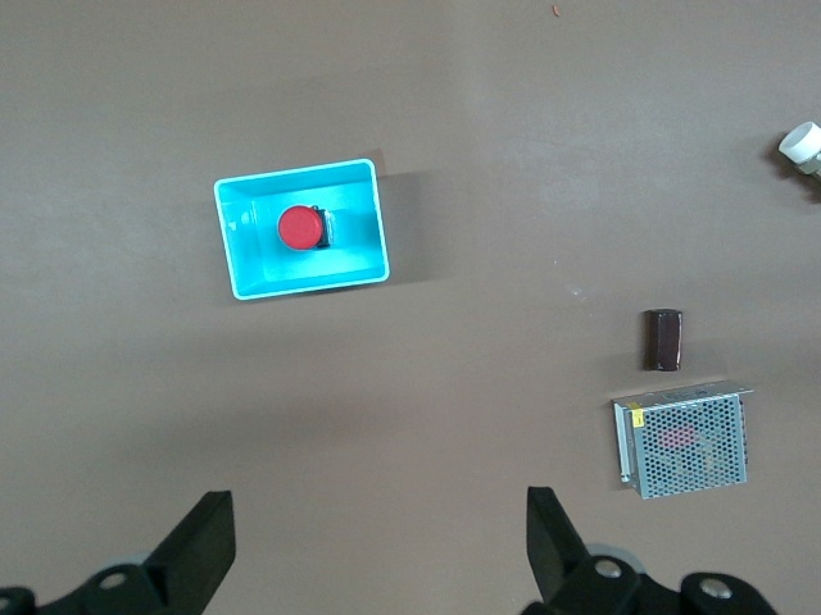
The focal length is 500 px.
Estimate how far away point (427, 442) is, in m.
0.546
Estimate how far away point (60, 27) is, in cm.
48.5
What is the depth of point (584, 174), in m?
0.501
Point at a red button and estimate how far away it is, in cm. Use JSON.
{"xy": [300, 229], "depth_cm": 43.4}
